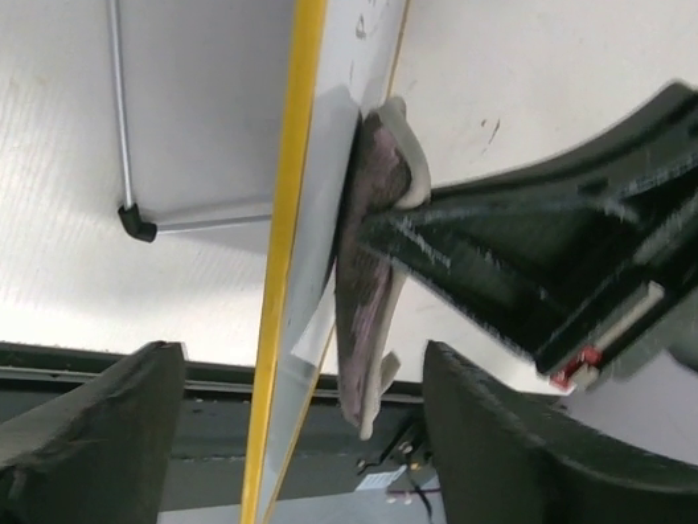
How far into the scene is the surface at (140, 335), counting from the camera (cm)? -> 35.1
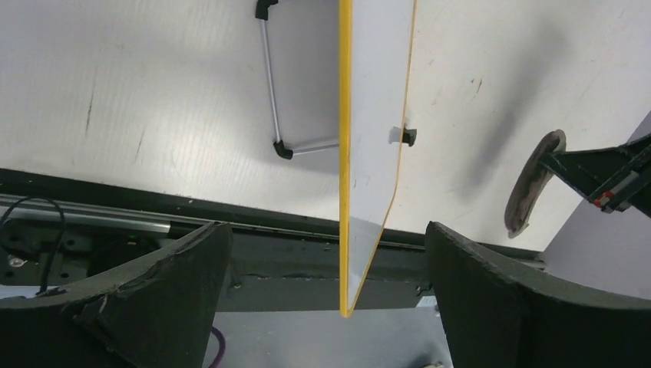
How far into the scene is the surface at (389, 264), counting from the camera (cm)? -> 54.1
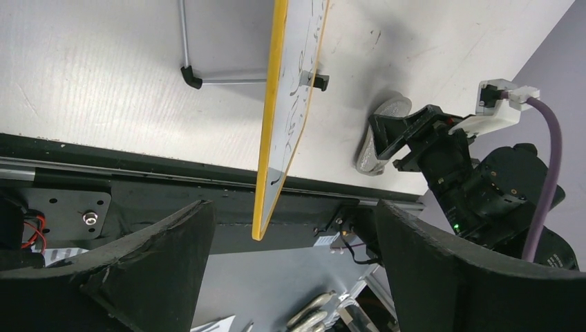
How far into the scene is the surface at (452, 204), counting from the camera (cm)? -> 34.0
